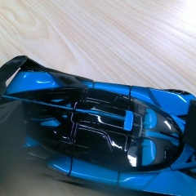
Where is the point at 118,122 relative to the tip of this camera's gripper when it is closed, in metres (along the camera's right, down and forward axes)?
(0.008, 0.004, -0.023)

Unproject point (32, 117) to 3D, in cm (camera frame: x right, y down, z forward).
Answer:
(-3.7, 1.1, 9.7)

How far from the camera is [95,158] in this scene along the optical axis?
3.43 inches

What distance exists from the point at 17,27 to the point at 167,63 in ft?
0.534

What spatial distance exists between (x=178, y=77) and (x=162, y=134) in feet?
0.248

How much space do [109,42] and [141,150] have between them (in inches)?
4.80

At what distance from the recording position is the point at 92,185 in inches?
3.53

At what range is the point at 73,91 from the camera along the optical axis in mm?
104

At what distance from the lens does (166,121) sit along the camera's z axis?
104 millimetres

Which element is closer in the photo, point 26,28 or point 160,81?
point 160,81

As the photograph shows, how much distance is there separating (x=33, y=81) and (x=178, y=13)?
188 millimetres

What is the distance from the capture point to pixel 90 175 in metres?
0.087

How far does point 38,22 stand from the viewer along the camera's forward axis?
7.83 inches

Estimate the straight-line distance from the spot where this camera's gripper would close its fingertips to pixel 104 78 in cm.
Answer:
4.7

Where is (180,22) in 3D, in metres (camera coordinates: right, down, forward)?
(0.090, -0.083, 0.200)

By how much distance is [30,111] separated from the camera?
98 millimetres

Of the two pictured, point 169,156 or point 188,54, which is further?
point 188,54

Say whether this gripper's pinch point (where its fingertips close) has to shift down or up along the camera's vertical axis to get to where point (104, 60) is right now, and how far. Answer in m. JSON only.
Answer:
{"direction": "up", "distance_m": 0.044}

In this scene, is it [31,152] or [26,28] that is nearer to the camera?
[31,152]

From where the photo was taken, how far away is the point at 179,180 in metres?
0.087

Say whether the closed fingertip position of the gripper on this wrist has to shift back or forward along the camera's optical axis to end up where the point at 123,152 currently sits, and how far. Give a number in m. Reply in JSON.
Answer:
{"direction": "back", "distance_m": 0.025}

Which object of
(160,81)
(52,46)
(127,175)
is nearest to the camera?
(127,175)

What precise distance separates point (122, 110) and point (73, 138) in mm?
29

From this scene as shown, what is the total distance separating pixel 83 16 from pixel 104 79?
98 millimetres

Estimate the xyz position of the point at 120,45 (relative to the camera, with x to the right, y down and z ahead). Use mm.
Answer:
(22, -52, 177)

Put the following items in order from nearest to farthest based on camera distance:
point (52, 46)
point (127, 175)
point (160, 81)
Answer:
point (127, 175)
point (160, 81)
point (52, 46)

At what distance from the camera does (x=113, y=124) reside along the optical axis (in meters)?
0.090
